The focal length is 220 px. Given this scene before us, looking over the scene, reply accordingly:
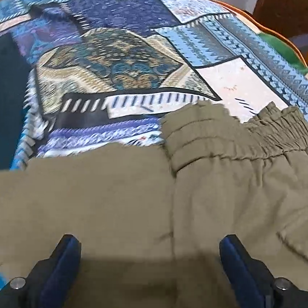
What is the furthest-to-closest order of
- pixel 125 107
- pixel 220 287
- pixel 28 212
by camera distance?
pixel 125 107 → pixel 28 212 → pixel 220 287

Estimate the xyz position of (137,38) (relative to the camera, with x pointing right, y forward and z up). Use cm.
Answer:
(-2.4, 32.2, 18.7)

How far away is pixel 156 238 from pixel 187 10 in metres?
0.472

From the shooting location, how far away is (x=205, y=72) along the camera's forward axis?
1.077ft

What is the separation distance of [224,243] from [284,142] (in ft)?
0.415

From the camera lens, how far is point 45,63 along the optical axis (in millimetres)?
246

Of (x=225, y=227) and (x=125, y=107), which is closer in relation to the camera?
(x=225, y=227)

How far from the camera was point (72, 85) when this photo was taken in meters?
0.215

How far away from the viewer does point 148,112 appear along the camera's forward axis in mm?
226

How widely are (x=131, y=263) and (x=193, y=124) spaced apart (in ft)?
0.335

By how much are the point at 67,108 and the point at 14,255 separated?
0.477 ft

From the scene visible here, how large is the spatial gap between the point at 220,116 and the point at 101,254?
127 mm

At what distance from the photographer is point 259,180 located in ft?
0.467

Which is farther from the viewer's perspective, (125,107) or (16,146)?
(125,107)

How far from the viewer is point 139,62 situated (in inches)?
10.14

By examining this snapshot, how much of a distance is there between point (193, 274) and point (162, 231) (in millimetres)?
31

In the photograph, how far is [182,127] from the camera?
0.523ft

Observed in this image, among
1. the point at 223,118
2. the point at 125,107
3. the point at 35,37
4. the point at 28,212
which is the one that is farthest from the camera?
the point at 35,37

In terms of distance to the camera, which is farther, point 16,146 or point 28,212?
point 16,146

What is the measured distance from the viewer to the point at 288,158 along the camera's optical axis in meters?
0.159

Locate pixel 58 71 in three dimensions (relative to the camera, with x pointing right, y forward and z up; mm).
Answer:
(-111, 233, 100)

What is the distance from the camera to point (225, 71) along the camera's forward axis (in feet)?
1.076

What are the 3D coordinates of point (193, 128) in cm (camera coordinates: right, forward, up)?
(2.8, 15.7, 1.8)
